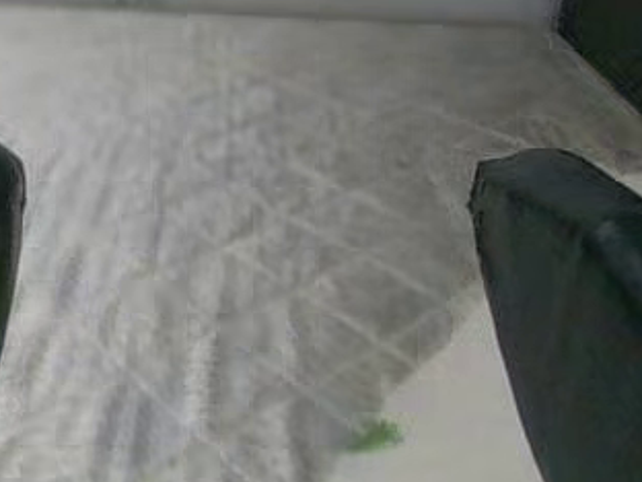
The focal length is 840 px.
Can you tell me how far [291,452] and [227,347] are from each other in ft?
0.389

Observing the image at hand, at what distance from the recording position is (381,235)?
0.876 meters

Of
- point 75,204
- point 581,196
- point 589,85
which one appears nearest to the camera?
point 581,196

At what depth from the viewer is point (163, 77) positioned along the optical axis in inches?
45.64

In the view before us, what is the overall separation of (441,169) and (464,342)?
0.455 m

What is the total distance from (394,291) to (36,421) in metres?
0.345

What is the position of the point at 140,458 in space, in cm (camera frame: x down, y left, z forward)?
(15.3, 12.8, 60.3)

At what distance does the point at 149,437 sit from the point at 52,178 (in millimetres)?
387

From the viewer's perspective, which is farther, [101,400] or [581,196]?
[101,400]

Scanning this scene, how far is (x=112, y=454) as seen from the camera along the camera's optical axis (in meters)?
0.603

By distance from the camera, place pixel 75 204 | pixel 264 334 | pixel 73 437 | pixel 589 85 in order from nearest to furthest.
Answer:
pixel 73 437
pixel 264 334
pixel 75 204
pixel 589 85

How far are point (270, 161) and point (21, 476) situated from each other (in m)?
0.500

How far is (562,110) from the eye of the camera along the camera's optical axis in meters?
1.171

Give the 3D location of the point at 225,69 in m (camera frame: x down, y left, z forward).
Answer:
(-0.248, 0.138, 1.198)

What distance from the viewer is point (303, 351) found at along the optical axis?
720 mm

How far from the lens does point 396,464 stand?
1.586ft

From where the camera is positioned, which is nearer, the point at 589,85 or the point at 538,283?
the point at 538,283

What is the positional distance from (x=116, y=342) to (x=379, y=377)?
0.216m

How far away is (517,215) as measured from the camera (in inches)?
3.80

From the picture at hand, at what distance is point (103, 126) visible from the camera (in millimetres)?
1014

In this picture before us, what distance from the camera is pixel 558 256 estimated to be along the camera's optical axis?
0.086 metres

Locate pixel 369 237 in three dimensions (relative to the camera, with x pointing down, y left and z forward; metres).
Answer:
(-0.004, -0.046, 0.870)
